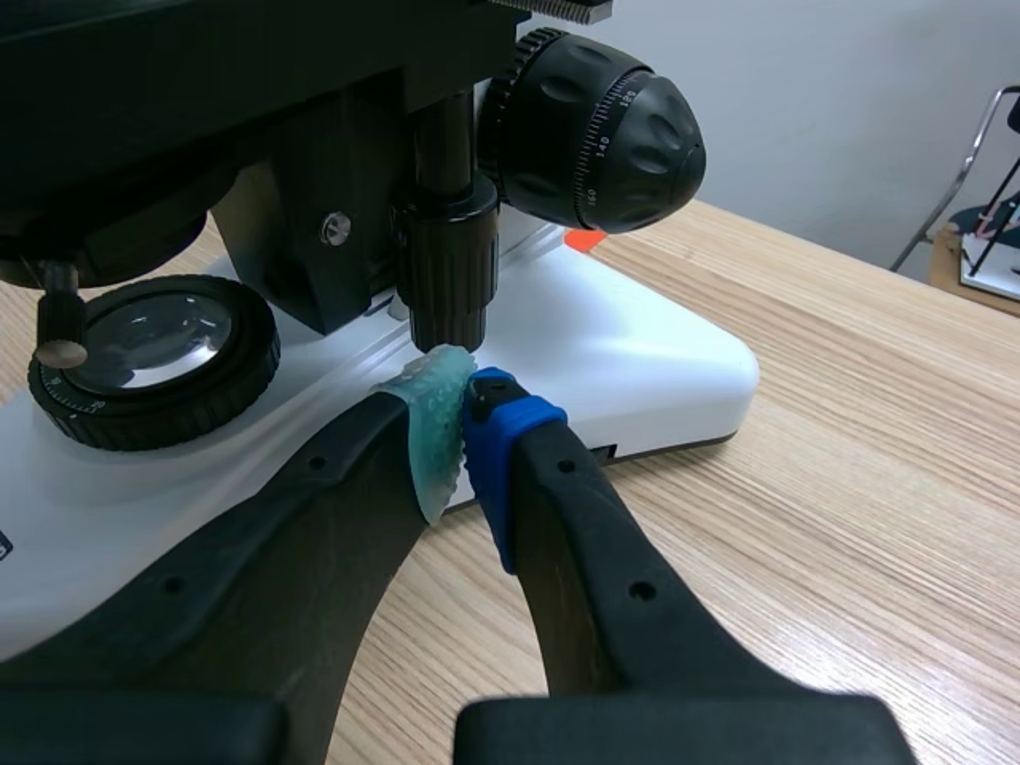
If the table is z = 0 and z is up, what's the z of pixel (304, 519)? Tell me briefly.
Relative to the table, the height of pixel (304, 519) is 13.6 centimeters.
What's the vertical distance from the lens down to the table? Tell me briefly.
The lens's height over the table is 20.5 centimeters.
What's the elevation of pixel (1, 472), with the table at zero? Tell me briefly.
Measured up from the table, pixel (1, 472) is at 6.1 centimeters.
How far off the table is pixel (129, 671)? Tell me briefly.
Pixel (129, 671) is 14.7 centimeters above the table.
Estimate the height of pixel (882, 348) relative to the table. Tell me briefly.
Pixel (882, 348) is 0.0 centimeters above the table.
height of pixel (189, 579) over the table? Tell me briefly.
Measured up from the table, pixel (189, 579) is at 14.2 centimeters.
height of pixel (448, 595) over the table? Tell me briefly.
Measured up from the table, pixel (448, 595) is at 0.0 centimeters.
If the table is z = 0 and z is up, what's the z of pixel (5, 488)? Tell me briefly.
Measured up from the table, pixel (5, 488) is at 6.0 centimeters.
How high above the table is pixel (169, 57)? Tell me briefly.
Measured up from the table, pixel (169, 57) is at 17.5 centimeters.
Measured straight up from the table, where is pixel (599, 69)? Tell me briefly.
Measured up from the table, pixel (599, 69) is at 14.6 centimeters.
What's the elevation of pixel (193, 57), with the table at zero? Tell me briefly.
Relative to the table, the height of pixel (193, 57) is 17.4 centimeters.
